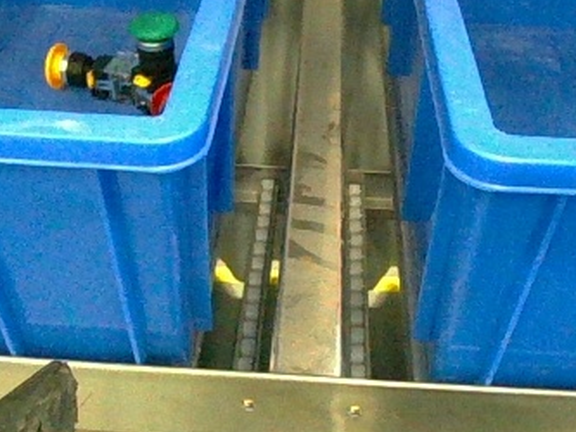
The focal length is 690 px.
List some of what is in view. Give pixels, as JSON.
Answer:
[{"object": "red cap", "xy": [160, 102]}, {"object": "steel shelf rail", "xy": [310, 412]}]

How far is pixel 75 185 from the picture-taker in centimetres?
28.2

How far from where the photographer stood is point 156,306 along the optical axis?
1.092 ft

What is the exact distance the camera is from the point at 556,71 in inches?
25.18

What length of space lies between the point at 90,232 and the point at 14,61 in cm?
39.1

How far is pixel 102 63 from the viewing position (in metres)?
0.58

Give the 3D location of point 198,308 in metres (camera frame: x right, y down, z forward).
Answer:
(-0.047, 0.049, 0.363)

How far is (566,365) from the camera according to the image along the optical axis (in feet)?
1.13

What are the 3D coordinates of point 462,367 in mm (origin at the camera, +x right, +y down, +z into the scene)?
(90, 78, 352)

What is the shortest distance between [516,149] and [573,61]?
0.45 m

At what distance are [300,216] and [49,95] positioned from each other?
273mm

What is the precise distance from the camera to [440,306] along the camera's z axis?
344 mm

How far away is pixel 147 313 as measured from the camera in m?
0.34

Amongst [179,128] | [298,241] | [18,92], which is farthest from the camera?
[18,92]

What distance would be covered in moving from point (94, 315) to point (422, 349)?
0.17m

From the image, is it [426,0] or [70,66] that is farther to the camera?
[70,66]

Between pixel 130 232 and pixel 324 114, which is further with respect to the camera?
pixel 324 114

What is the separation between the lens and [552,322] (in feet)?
1.05
